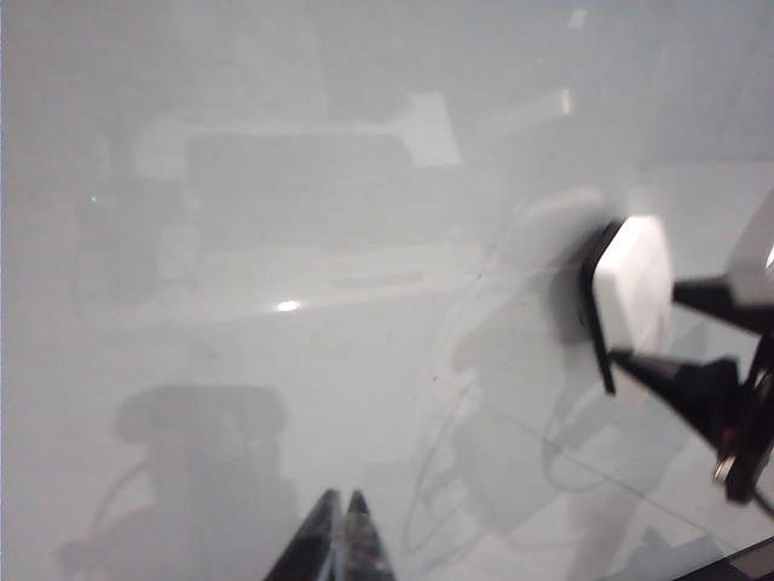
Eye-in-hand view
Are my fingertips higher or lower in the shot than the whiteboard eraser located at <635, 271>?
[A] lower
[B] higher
[A] lower
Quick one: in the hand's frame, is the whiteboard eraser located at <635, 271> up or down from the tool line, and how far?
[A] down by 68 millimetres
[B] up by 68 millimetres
[A] down by 68 millimetres
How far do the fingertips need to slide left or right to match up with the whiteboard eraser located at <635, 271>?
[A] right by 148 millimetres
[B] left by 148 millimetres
[A] right by 148 millimetres
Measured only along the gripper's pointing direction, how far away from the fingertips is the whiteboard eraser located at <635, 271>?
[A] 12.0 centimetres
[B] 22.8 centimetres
[B] 22.8 centimetres
